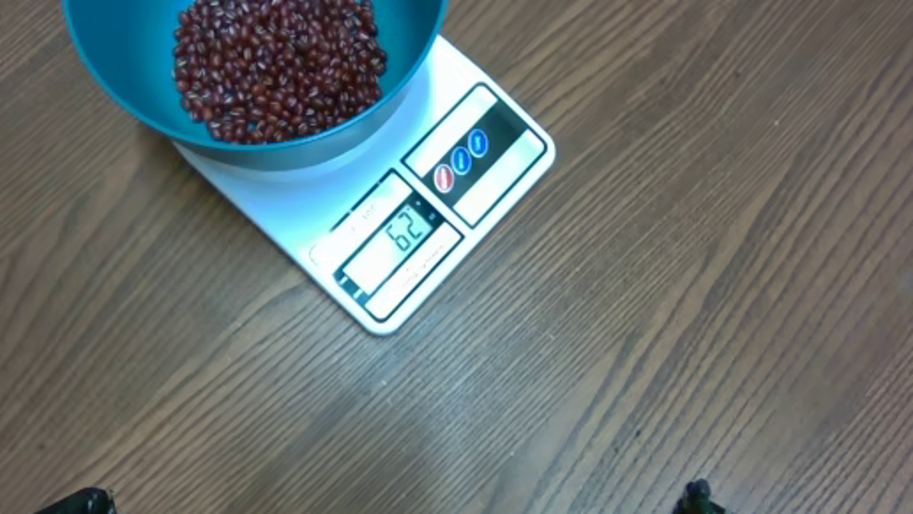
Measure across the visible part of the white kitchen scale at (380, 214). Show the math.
True size: about 15.0 cm
Edges: (280, 246), (461, 55)
Size in the image = sqrt((461 - 280)^2 + (246 - 55)^2) = 263 px
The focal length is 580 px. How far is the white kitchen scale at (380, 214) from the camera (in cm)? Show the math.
Depth = focal length * true size / size in the image = 580 * 15.0 / 263 = 33.1 cm
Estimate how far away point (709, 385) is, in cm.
32.4
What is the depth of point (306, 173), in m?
0.313
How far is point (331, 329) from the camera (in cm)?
32.3
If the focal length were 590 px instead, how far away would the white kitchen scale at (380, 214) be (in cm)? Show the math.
Depth = focal length * true size / size in the image = 590 * 15.0 / 263 = 33.7 cm
